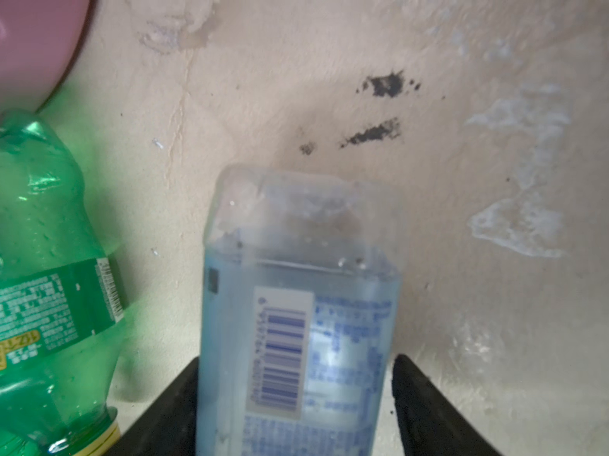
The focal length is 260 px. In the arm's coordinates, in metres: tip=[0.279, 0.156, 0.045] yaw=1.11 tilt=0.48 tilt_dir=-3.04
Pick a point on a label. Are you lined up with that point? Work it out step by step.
Label: pixel (8, 324)
Going straight down, the gripper lands at: (313, 337)
Offset right in the picture ≈ -0.106 m
Offset up in the picture ≈ 0.016 m
Picture right, in the arm's axes = (cos(yaw), sin(yaw)) = (cos(1.11), sin(1.11)) = (0.445, 0.896)
Picture up, in the arm's axes = (-sin(yaw), cos(yaw)) = (-0.896, 0.445)
Move = offset right · picture right + offset up · picture up = -0.106 · (0.445, 0.896) + 0.016 · (-0.896, 0.445) = (-0.062, -0.088) m
Target = tip + move = (0.279, 0.156) + (-0.062, -0.088) = (0.217, 0.068) m
Length of the move = √((-0.062)² + (-0.088)²) = 0.108 m
Lined up (within 0.02 m)? 0.108 ≥ 0.02, so no
